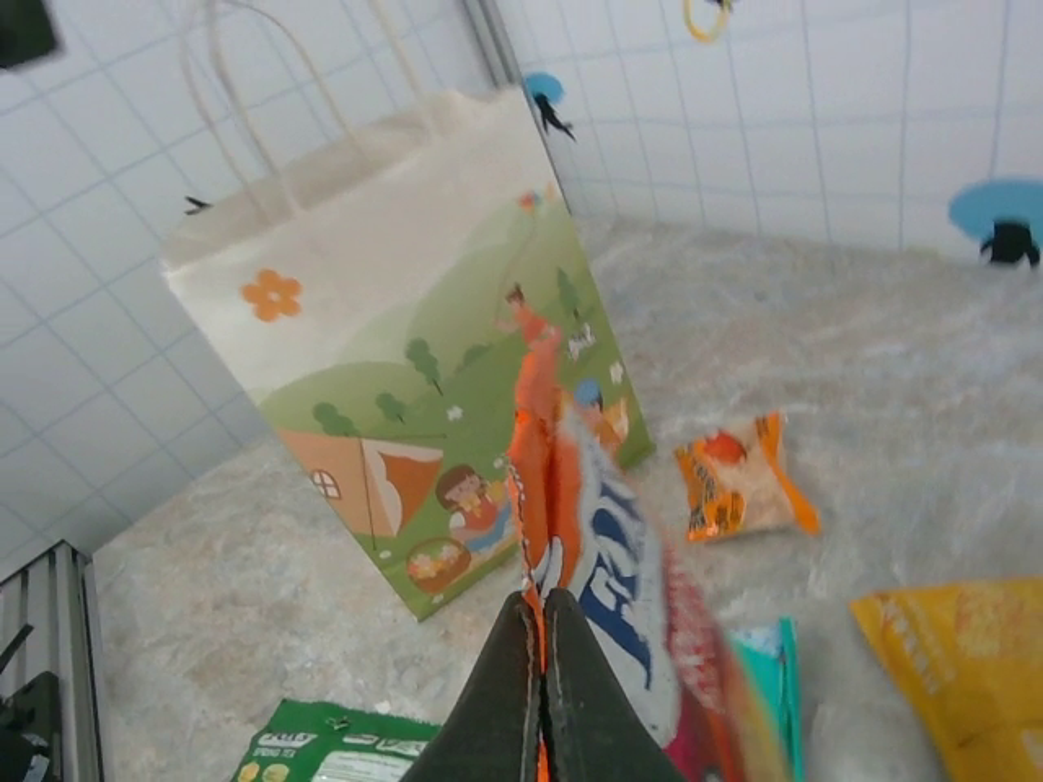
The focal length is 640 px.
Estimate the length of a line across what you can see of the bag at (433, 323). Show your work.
True size ≈ 19.6 cm
Edge pixels: (280, 436), (571, 223)
Size in the image = √((571 - 280)² + (436 - 223)²) = 361 px
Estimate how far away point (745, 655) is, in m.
0.30
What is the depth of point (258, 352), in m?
0.31
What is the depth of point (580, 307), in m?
0.39
